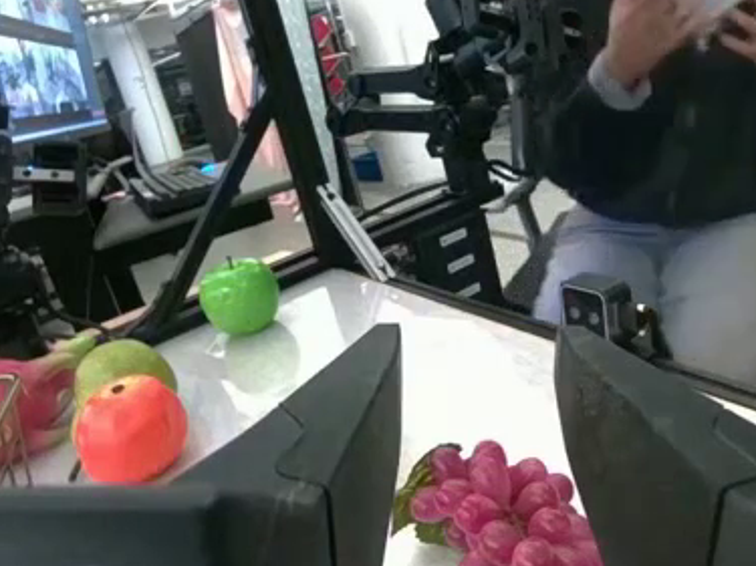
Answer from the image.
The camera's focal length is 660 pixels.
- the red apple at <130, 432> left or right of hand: Left.
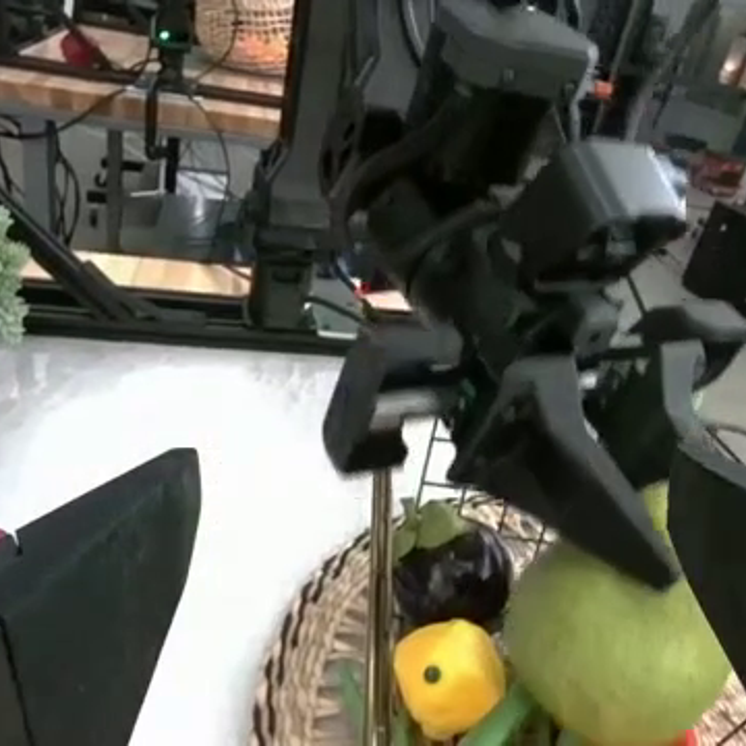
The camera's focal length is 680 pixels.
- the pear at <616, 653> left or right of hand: Right.
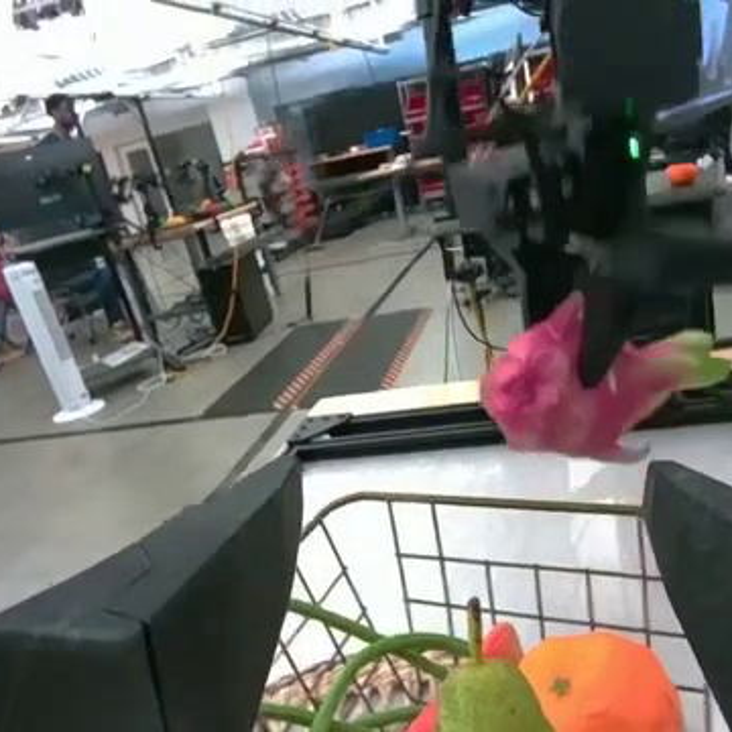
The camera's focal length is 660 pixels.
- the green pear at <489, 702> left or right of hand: Right.
